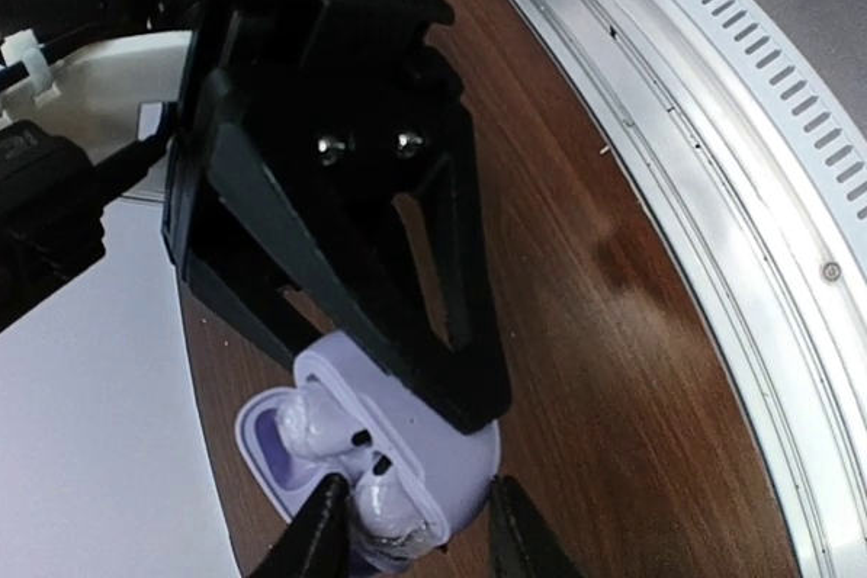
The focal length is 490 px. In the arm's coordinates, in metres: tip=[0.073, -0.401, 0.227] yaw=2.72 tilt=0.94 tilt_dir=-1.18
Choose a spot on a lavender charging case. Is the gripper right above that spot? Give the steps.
Lavender charging case: pixel (446, 468)
Going straight down, the gripper lands at: (419, 498)
Gap right in the picture ≈ 0.010 m
Gap up in the picture ≈ 0.009 m
Picture right, in the arm's axes = (cos(yaw), sin(yaw)) = (cos(2.72), sin(2.72)) = (-0.912, 0.409)
Picture up, in the arm's axes = (-sin(yaw), cos(yaw)) = (-0.409, -0.912)
Move = gap right · picture right + gap up · picture up = 0.010 · (-0.912, 0.409) + 0.009 · (-0.409, -0.912) = (-0.013, -0.004) m
New position = tip + move = (0.073, -0.401) + (-0.013, -0.004) = (0.060, -0.405) m
Length of the move = √((-0.013)² + (-0.004)²) = 0.014 m
Lined up (within 0.02 m)? 0.014 < 0.02, so yes
